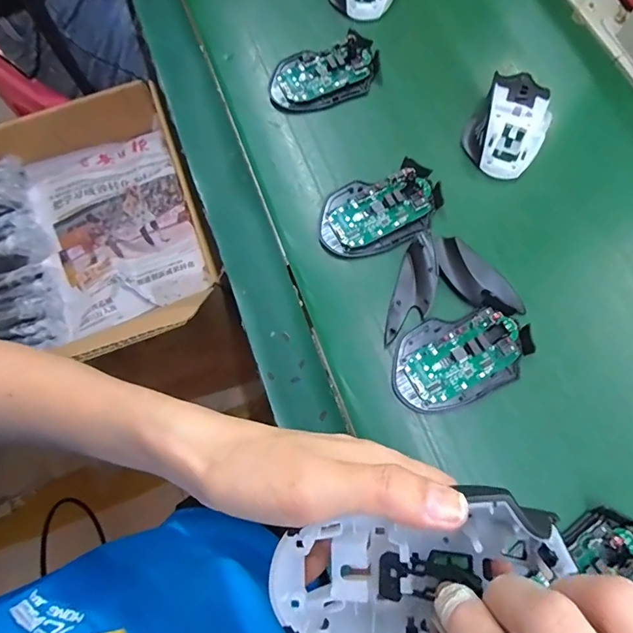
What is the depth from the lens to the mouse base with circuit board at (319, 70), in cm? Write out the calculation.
Edge pixels: (270, 100), (378, 51)
True size parallel to the image plane ~ 12.2 cm
Size in the image = sqrt((378 - 270)**2 + (100 - 51)**2) = 119 px
Focal length ~ 420 px
Distance = focal length * true size / size in the image = 420 * 12.2 / 119 = 43.1 cm
